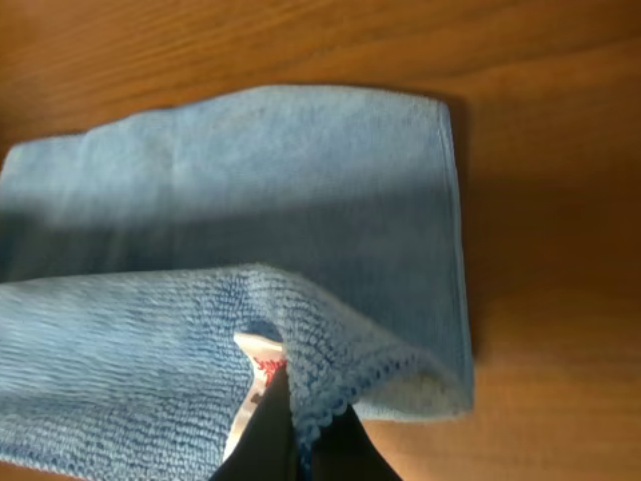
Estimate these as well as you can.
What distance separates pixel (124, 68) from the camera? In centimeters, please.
Estimated at 26.7 cm.

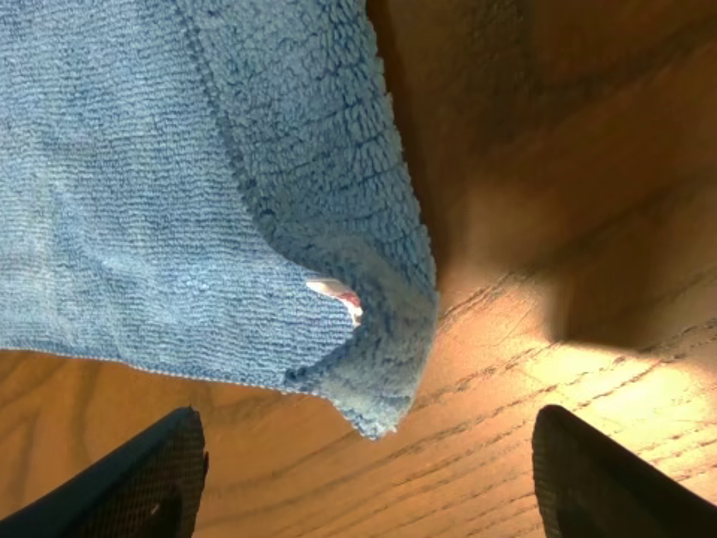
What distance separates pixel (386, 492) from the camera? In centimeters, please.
Estimated at 14.7 cm.

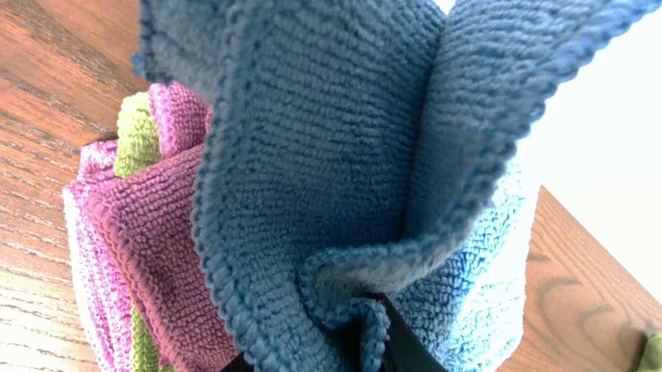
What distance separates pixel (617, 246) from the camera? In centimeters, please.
Estimated at 46.5 cm.

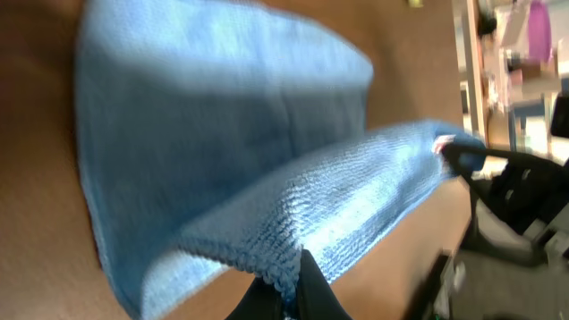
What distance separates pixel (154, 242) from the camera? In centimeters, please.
Estimated at 16.0 cm.

